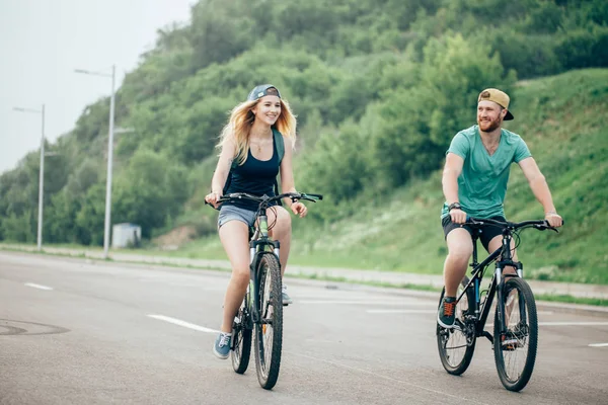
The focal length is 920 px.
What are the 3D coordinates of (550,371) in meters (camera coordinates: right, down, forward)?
(2.11, 1.44, 7.84)

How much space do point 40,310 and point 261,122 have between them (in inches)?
231

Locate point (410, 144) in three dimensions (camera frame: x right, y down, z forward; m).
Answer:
(5.07, -2.76, 43.50)

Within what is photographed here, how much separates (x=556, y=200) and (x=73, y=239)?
42.3m

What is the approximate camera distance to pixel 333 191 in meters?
48.1

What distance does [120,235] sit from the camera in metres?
56.5

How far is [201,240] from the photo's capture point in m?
57.7

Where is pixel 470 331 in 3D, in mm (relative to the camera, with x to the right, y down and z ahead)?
(1292, 1002, 7113)

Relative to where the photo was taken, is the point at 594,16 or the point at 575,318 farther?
the point at 594,16

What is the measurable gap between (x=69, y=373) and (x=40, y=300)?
7.07 metres

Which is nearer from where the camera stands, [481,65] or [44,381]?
[44,381]

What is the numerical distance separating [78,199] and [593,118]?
1544 inches

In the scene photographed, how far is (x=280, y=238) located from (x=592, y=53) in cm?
4359

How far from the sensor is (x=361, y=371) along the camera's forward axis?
23.9ft

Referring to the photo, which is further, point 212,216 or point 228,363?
point 212,216

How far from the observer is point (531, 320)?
6.31m

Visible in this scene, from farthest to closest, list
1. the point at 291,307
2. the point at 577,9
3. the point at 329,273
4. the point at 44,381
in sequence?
the point at 577,9, the point at 329,273, the point at 291,307, the point at 44,381

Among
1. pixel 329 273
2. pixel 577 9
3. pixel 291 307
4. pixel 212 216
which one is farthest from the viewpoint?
pixel 212 216

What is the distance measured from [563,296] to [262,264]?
1170 centimetres

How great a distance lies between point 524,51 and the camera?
4972 cm

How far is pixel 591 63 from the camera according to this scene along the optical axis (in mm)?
47250

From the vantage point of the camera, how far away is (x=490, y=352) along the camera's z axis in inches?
357

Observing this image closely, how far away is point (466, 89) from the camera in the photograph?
4175 centimetres
